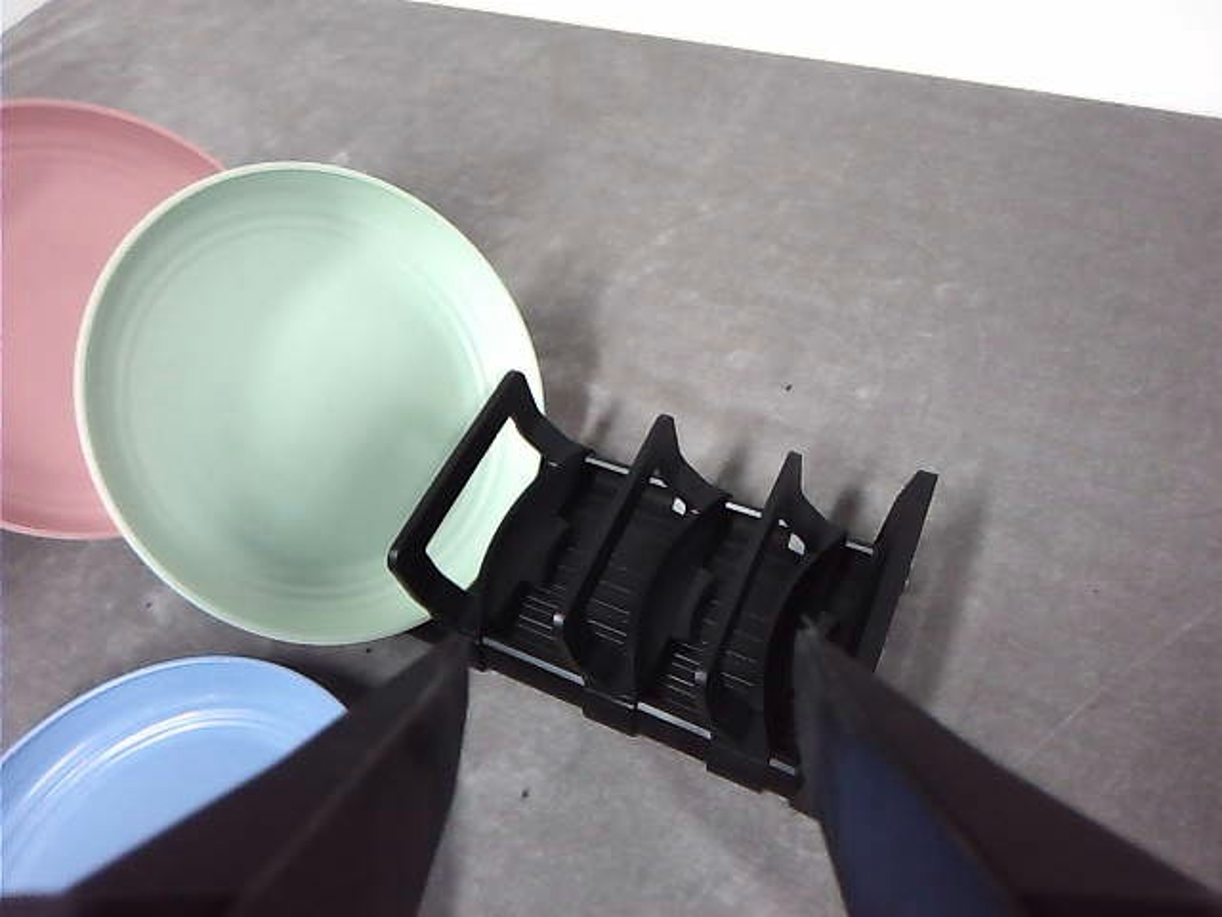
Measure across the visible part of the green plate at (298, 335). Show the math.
Physical size ≈ 19.2 cm
Opposite edges: (186, 596), (395, 188)
Size in the image = √((395 − 186)² + (596 − 188)²) = 458 px
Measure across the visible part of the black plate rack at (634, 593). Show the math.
Physical size ≈ 18.4 cm
Opposite edges: (432, 484), (883, 645)
Size in the image = √((883 − 432)² + (645 − 484)²) = 479 px
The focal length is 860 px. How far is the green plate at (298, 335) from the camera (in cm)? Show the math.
Depth = focal length × physical size ÷ size in the image = 860 × 19.2 ÷ 458 = 36.1 cm
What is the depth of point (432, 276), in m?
0.41
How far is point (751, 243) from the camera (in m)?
0.52
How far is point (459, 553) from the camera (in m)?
0.40
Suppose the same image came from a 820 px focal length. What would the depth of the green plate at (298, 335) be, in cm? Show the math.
Depth = focal length × physical size ÷ size in the image = 820 × 19.2 ÷ 458 = 34.4 cm
